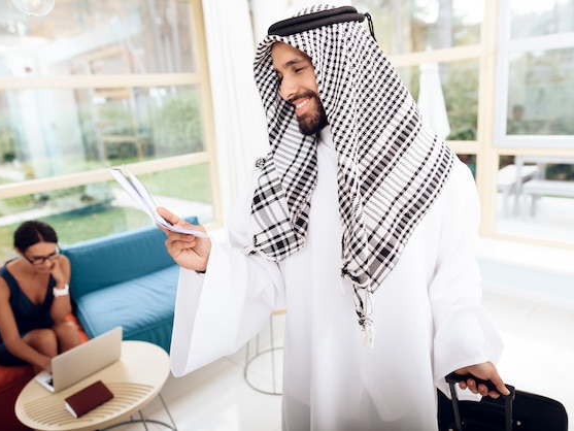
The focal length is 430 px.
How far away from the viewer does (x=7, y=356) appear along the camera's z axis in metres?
2.17

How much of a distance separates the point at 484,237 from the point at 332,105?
3.02m

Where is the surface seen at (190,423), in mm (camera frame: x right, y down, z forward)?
(-499, 1071, 2246)

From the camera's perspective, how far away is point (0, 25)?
2.86m

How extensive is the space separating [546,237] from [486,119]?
1048mm

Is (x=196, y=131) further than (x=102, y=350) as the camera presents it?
Yes

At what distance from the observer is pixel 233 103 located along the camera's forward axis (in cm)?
354

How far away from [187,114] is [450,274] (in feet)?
10.4

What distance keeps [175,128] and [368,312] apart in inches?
124

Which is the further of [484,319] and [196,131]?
[196,131]

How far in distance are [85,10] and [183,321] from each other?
2.91m

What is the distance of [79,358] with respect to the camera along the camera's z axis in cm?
192

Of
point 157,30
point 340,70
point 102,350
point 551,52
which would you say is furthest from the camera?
point 157,30

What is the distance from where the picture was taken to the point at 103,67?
3.32 meters

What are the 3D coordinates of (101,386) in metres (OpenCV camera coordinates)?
(-0.79, 0.73, 1.86)

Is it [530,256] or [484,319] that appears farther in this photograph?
[530,256]

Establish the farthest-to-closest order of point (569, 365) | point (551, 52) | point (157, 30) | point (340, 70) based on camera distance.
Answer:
1. point (157, 30)
2. point (551, 52)
3. point (569, 365)
4. point (340, 70)

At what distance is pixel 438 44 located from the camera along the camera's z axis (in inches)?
137

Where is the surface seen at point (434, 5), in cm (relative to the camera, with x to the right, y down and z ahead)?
(118, -168, 346)

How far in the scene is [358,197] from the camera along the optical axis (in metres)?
1.05

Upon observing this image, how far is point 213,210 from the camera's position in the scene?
415 cm

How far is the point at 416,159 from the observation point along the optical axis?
3.74 feet

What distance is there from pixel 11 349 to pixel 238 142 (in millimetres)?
2139
